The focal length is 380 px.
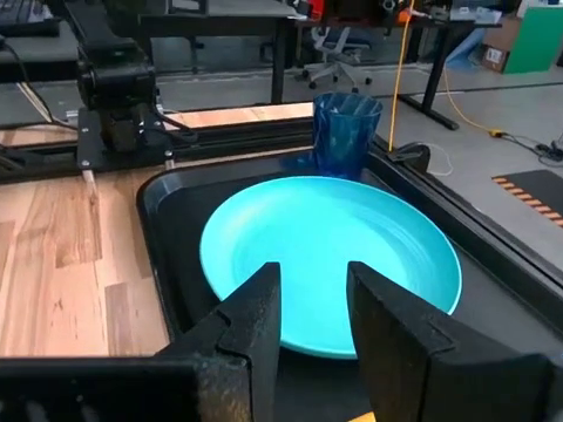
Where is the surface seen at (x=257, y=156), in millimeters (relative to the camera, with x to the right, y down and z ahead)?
(-37, -85, 600)

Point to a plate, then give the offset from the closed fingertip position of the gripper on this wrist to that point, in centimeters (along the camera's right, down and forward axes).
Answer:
(329, 264), offset (3.9, 3.7, 29.3)

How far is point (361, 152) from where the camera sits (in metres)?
0.506

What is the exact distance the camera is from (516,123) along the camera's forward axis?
10.986ft

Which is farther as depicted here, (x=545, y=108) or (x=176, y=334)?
(x=545, y=108)

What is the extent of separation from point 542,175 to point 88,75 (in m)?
2.920

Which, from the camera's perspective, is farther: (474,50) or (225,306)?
(474,50)

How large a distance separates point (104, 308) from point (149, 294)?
1.55 inches

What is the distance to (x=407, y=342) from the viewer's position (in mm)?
67

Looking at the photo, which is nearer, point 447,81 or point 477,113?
point 477,113

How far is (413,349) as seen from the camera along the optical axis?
0.212 ft

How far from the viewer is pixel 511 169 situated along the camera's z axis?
8.614 ft

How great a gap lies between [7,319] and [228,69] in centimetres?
383.4

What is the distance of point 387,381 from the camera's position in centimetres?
7.6

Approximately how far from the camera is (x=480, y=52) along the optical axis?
4.870 meters

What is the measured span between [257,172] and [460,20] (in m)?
2.780

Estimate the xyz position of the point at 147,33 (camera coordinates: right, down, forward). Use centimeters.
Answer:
(-30.8, -40.8, 87.4)

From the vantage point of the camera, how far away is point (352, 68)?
3851 mm
